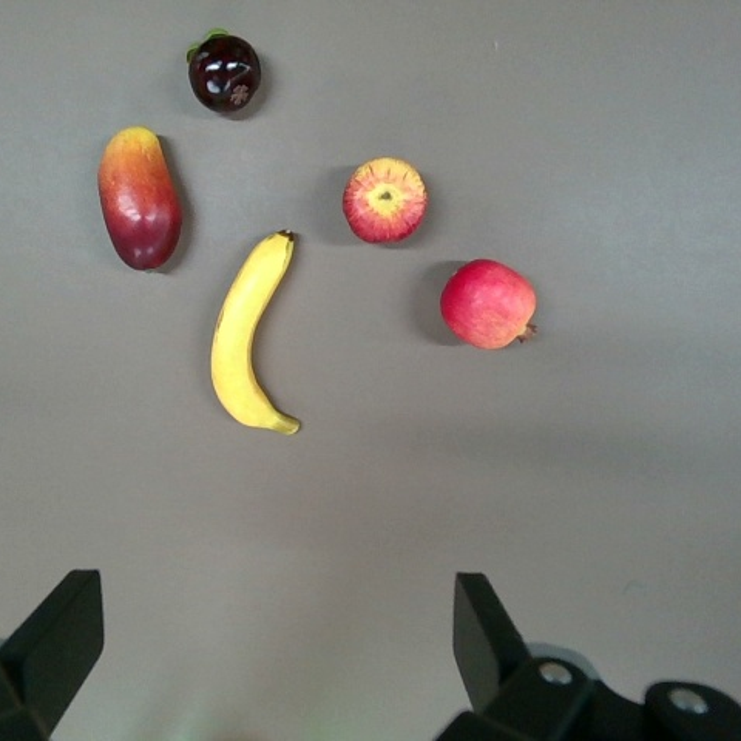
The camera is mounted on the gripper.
If the apple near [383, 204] and the curved yellow banana swapped places, on which side of the apple would the curved yellow banana then be in the image, left or right?
Options: right | left
Answer: right
To stop the curved yellow banana from being pushed sideways into the apple, which side of the curved yellow banana should a stopper go on, left or right, as the camera sees it?
Options: right | left
Answer: right
